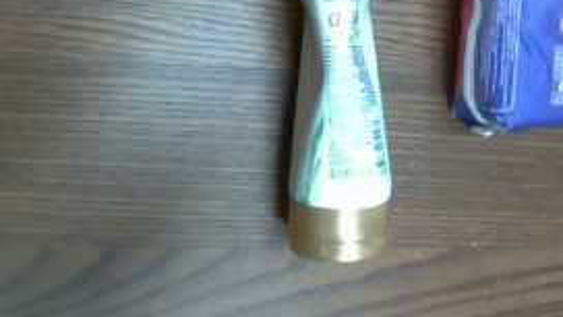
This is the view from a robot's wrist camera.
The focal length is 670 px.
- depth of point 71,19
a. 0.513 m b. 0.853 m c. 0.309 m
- c. 0.309 m
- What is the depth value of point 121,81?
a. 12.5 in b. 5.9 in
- a. 12.5 in
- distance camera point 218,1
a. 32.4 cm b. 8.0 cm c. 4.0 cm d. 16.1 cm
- a. 32.4 cm
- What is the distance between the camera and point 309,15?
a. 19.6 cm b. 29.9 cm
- b. 29.9 cm
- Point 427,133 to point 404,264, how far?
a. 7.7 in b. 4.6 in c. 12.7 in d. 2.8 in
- d. 2.8 in
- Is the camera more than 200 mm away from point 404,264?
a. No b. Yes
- b. Yes
